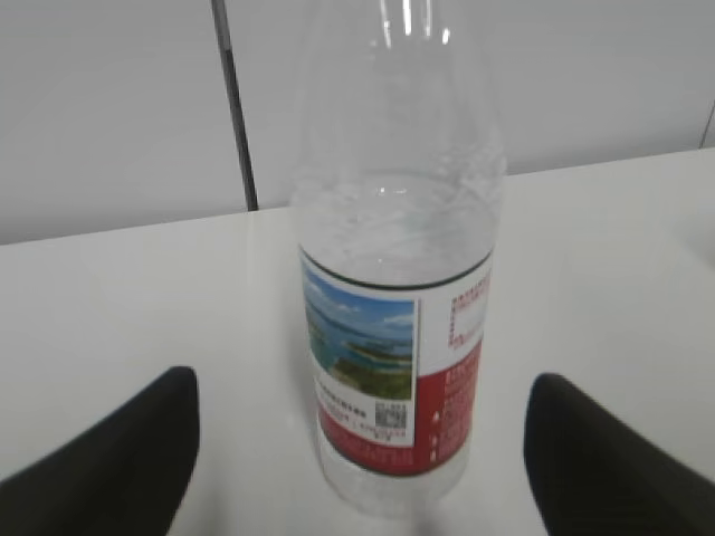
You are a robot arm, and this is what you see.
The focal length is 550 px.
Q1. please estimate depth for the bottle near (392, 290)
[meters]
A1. Approx. 0.144 m

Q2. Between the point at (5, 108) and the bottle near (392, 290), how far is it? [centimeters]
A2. Approx. 32.5 cm

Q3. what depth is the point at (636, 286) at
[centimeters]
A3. Approx. 32.9 cm

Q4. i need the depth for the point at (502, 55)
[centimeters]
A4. Approx. 40.3 cm

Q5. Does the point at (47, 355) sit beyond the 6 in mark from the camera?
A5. Yes

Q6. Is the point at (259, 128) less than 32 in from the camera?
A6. Yes

